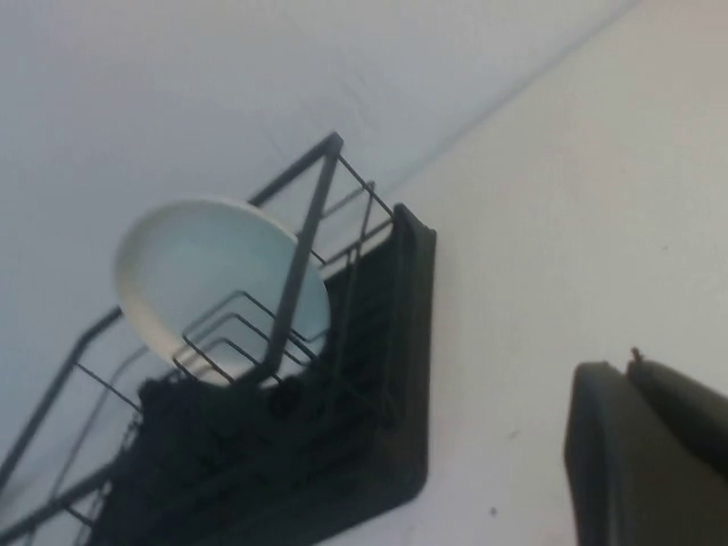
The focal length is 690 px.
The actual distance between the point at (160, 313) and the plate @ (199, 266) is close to 6.2 centimetres.
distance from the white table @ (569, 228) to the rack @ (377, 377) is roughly 17.6 centimetres
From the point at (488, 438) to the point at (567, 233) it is 17.0 centimetres.
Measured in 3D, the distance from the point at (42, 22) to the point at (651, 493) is 80.6 centimetres.
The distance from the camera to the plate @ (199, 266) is 58.2 centimetres.
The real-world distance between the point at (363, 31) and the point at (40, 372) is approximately 64.1 centimetres.
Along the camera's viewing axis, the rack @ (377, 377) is 47.4 centimetres out.
